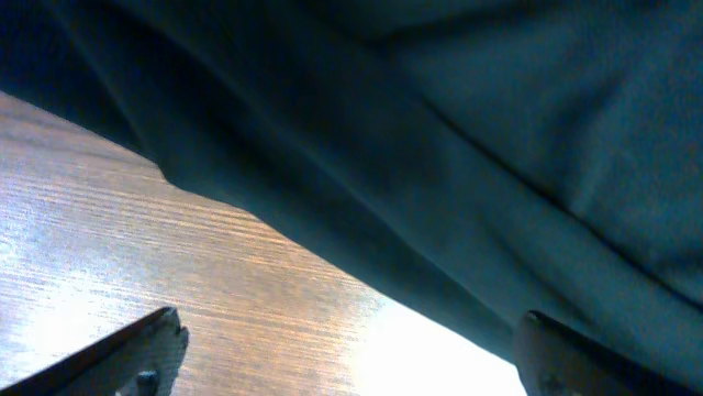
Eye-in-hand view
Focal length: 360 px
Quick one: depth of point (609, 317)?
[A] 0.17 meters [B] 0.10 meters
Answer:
[A] 0.17 meters
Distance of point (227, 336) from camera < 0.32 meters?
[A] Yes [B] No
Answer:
[A] Yes
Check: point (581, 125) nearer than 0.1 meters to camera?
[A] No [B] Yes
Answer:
[A] No
